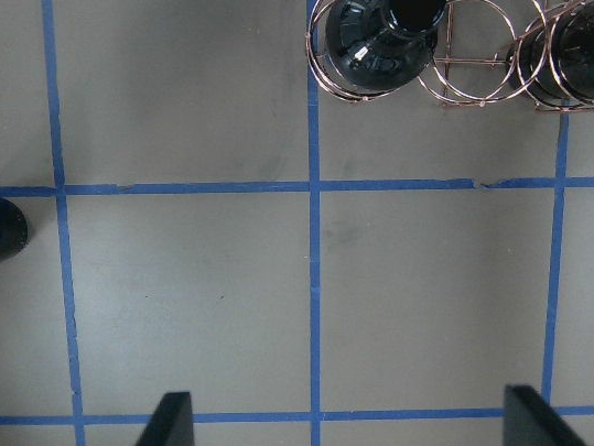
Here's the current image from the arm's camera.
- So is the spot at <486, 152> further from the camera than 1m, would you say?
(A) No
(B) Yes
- A
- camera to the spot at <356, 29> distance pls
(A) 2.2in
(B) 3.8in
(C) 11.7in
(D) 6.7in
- C
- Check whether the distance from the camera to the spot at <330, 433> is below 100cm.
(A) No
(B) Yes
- B
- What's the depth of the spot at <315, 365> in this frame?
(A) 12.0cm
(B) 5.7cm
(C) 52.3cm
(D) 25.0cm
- C
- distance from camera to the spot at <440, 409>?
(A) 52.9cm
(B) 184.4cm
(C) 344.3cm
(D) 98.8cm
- A
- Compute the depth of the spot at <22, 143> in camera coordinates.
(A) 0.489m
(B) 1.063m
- A
